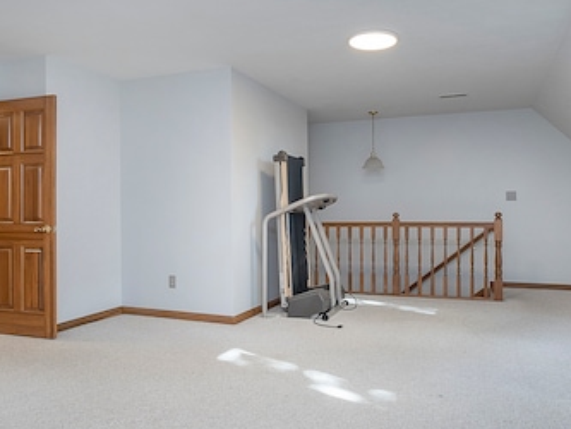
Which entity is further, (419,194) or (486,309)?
(419,194)

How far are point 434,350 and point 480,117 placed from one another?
4.34 metres

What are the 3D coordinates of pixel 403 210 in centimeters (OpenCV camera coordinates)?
(176, -7, 753)

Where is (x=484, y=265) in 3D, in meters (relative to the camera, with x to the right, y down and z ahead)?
(2.58, 0.65, 6.57)

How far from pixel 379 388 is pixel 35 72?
3.82 meters

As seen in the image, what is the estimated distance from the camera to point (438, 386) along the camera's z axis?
306cm

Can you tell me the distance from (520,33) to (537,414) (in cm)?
274

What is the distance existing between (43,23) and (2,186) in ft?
5.39

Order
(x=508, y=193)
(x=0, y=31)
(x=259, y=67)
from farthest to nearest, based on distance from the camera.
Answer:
(x=508, y=193) → (x=259, y=67) → (x=0, y=31)

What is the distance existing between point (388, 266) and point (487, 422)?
4988 mm

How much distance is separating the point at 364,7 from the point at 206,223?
2.48m

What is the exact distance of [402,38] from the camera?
3.96 meters

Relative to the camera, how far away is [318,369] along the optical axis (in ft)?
11.3

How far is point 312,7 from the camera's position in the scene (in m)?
3.34

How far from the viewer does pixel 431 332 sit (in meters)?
4.47

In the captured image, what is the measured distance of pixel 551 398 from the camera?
2.85m

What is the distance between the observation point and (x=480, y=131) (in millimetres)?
7090

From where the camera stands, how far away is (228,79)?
478 centimetres

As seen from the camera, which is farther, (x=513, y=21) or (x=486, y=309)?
(x=486, y=309)

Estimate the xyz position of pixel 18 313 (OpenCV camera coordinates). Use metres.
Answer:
(-2.29, 0.85, 4.50)

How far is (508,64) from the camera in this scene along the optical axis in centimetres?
469

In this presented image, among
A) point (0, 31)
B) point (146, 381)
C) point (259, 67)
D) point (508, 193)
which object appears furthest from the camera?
point (508, 193)

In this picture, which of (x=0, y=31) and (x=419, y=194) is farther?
(x=419, y=194)
